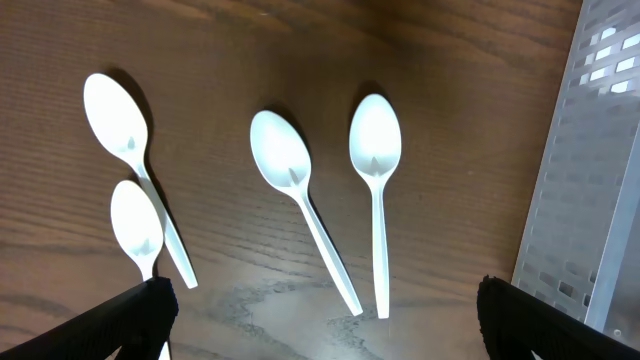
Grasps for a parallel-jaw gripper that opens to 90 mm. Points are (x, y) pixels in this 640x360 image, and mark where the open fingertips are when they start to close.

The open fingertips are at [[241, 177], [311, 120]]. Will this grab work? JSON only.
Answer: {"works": true}

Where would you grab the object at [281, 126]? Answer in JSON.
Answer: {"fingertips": [[251, 182], [315, 132]]}

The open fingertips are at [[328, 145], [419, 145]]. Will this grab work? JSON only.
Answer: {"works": true}

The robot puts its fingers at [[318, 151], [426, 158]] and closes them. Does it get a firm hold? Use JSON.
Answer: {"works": true}

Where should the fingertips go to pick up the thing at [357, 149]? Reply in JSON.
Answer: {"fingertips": [[335, 146], [412, 145]]}

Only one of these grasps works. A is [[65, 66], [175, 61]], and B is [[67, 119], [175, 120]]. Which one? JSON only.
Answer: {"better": "B", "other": "slips"}

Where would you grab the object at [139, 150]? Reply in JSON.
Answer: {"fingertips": [[102, 163], [164, 111]]}

